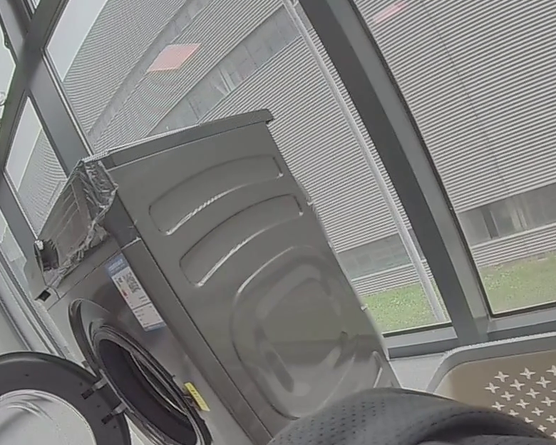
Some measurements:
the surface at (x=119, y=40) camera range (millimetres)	1446
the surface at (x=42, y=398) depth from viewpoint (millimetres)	718
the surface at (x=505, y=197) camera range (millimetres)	861
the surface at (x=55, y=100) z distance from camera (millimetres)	1773
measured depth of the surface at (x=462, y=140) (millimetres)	872
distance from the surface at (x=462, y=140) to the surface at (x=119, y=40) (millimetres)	1381
